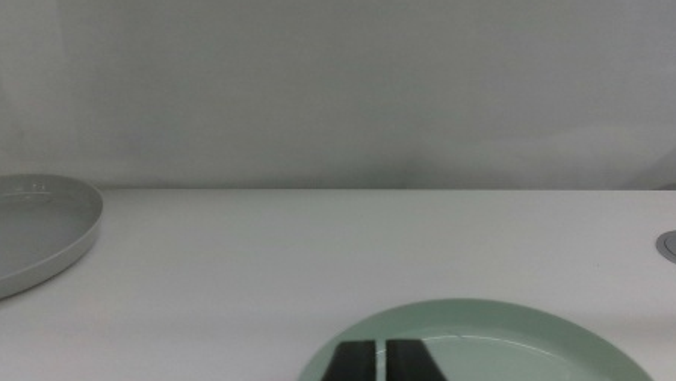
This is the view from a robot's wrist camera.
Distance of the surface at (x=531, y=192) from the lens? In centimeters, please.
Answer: That's 60.5 cm.
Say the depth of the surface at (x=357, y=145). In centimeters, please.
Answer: 61.7 cm or so.
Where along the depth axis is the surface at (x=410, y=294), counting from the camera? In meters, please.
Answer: Approximately 0.454 m.
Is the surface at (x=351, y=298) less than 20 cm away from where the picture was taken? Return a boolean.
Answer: false
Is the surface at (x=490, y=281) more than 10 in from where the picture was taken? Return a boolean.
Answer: true
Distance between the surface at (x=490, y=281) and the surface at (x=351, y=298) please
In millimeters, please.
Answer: Around 98 mm, point to point.
